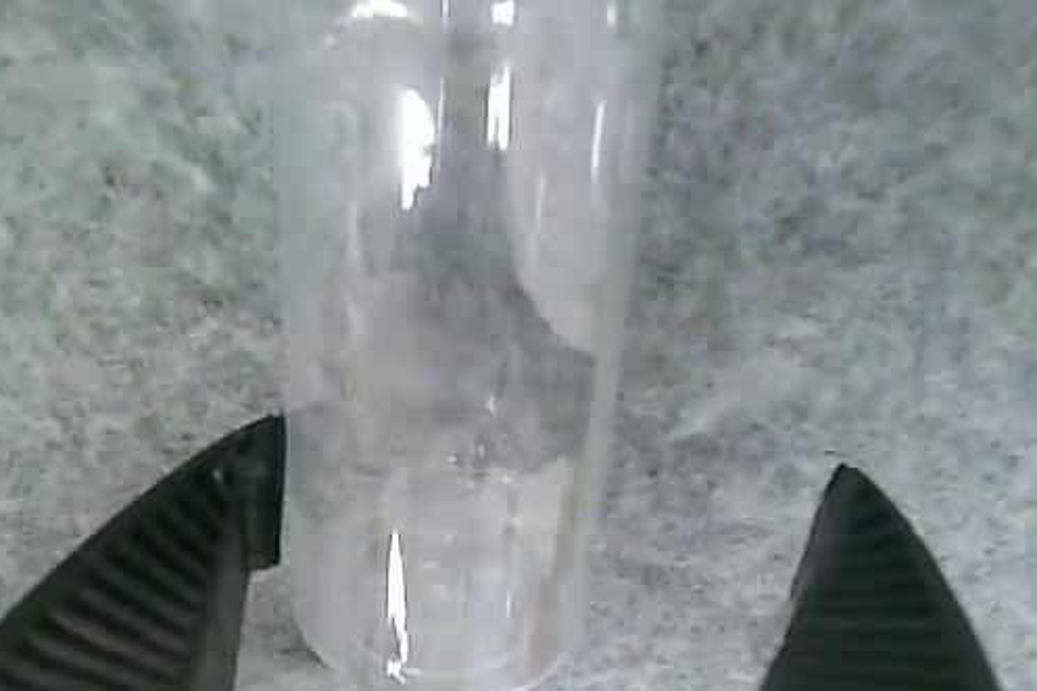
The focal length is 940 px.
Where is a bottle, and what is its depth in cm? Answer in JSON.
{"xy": [468, 82], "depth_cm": 11.1}
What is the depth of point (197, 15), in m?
0.12
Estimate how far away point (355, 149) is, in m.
0.12
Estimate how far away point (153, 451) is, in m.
0.15
